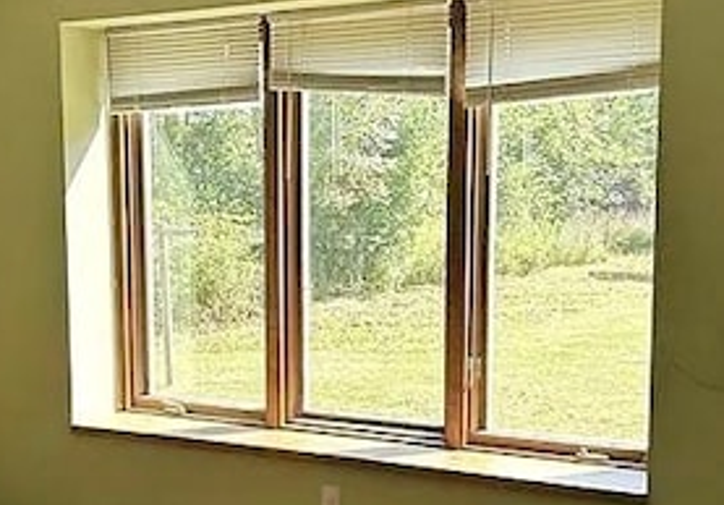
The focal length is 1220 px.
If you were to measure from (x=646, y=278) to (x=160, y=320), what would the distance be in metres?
1.82

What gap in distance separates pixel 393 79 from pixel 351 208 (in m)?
0.45

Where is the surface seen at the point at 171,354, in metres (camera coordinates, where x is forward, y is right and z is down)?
(4.55, -0.72, 0.39)

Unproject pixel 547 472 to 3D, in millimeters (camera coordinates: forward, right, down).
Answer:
(3725, 552, 662)

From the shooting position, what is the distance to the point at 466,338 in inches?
156

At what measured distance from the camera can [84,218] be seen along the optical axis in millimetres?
4422

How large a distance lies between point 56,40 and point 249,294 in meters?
1.14

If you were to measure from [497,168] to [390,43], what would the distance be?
1.75ft

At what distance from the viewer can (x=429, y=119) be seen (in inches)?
157

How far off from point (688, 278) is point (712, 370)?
25 cm

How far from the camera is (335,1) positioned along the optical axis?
12.8ft

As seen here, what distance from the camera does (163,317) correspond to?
456 cm

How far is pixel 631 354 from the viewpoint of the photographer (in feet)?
12.3

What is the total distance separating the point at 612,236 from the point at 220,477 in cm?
153

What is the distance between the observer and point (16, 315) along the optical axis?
4459mm

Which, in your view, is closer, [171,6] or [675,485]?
[675,485]

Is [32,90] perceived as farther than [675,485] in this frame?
Yes

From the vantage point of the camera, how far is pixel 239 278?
4326 mm

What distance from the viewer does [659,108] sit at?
3460 mm

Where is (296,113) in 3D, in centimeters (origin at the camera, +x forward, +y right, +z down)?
(416, -23, -47)
